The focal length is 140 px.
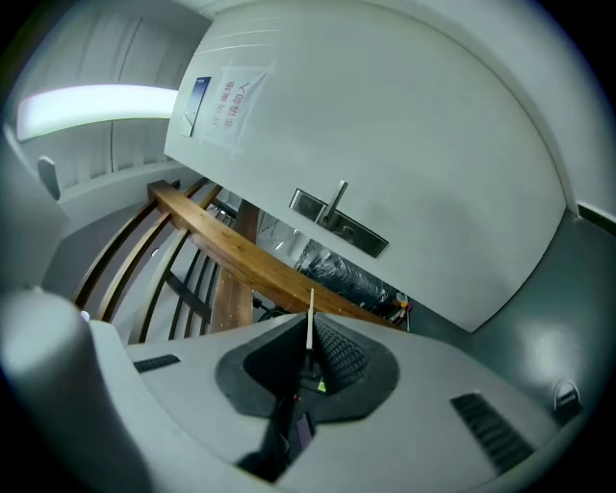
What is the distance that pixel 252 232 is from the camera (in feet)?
3.833

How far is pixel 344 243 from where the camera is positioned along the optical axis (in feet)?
1.657

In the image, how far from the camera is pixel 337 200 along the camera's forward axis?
0.408 m

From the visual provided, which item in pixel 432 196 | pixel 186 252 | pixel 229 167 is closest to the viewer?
pixel 432 196

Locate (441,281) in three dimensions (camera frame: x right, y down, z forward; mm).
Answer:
(520, 147, 447)

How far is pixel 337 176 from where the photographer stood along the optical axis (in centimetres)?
41.9

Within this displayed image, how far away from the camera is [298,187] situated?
468 mm

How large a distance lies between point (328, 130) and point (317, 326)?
483 mm

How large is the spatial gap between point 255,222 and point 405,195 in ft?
3.934

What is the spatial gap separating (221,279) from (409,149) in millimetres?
999

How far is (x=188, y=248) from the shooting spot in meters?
2.116

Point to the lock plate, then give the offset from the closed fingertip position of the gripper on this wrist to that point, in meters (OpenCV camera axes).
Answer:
[338,221], offset (0.104, -0.127, 0.368)

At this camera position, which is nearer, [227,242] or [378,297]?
[227,242]

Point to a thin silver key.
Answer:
[310, 320]

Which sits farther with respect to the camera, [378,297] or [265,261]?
[378,297]

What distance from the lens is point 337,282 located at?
122.2cm

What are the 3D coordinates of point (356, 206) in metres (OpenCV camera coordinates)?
(0.150, -0.120, 0.441)

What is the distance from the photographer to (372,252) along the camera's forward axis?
0.484 meters

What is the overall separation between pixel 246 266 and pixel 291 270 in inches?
9.48
